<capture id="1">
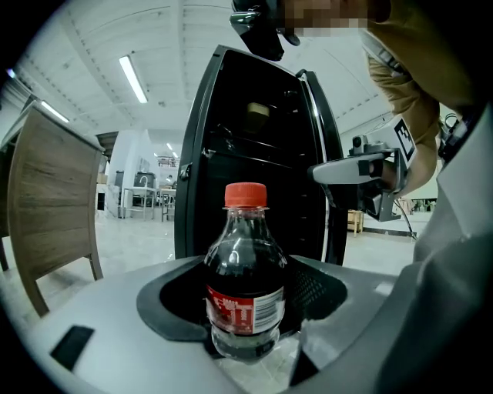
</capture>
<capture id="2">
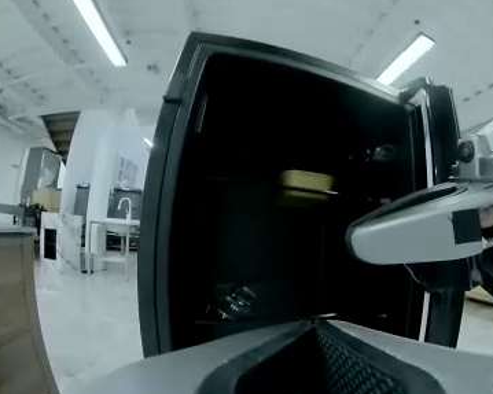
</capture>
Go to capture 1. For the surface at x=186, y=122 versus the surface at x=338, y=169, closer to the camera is the surface at x=338, y=169.
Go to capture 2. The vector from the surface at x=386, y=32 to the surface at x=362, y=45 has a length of 0.33 meters.
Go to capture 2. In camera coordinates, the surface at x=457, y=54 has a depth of 1.42 meters.
